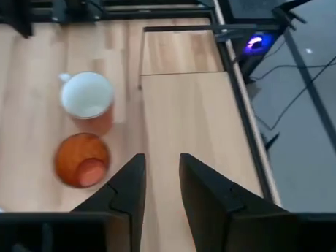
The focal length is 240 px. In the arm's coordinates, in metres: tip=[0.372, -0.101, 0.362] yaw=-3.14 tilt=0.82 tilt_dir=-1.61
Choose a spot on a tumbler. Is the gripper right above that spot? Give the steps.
Tumbler: at (81, 161)
Where the gripper would land: (139, 222)
Error right in the picture ≈ -0.110 m
Error up in the picture ≈ 0.101 m
Picture right, in the arm's axes = (cos(yaw), sin(yaw)) = (cos(-3.14), sin(-3.14)) = (-1.000, -0.002)
Picture up, in the arm's axes = (-sin(yaw), cos(yaw)) = (0.002, -1.000)
Move = error right × picture right + error up × picture up = -0.110 × (-1.000, -0.002) + 0.101 × (0.002, -1.000) = (0.110, -0.101) m
New position = tip + move = (0.372, -0.101) + (0.110, -0.101) = (0.482, -0.202) m
Distance to move = √(0.110² + (-0.101)²) = 0.149 m
Lined up (within 0.02 m)? 0.149 ≥ 0.02, so no
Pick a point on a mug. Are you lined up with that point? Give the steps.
Mug: at (87, 95)
Where the gripper would land: (139, 222)
Error right in the picture ≈ -0.098 m
Error up in the picture ≈ 0.195 m
Picture right, in the arm's axes = (cos(yaw), sin(yaw)) = (cos(-3.14), sin(-3.14)) = (-1.000, -0.002)
Picture up, in the arm's axes = (-sin(yaw), cos(yaw)) = (0.002, -1.000)
Move = error right × picture right + error up × picture up = -0.098 × (-1.000, -0.002) + 0.195 × (0.002, -1.000) = (0.098, -0.195) m
New position = tip + move = (0.372, -0.101) + (0.098, -0.195) = (0.470, -0.296) m
Distance to move = √(0.098² + (-0.195)²) = 0.218 m
Lined up (within 0.02 m)? 0.218 ≥ 0.02, so no
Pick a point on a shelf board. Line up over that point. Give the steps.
Shelf board: at (189, 98)
Where the gripper would land: (139, 222)
Error right in the picture ≈ 0.100 m
Error up in the picture ≈ 0.240 m
Picture right, in the arm's axes = (cos(yaw), sin(yaw)) = (cos(-3.14), sin(-3.14)) = (-1.000, -0.002)
Picture up, in the arm's axes = (-sin(yaw), cos(yaw)) = (0.002, -1.000)
Move = error right × picture right + error up × picture up = 0.100 × (-1.000, -0.002) + 0.240 × (0.002, -1.000) = (-0.100, -0.240) m
New position = tip + move = (0.372, -0.101) + (-0.100, -0.240) = (0.272, -0.341) m
Distance to move = √((-0.100)² + (-0.240)²) = 0.260 m
Lined up before moving (within 0.02 m)? 0.260 ≥ 0.02, so no
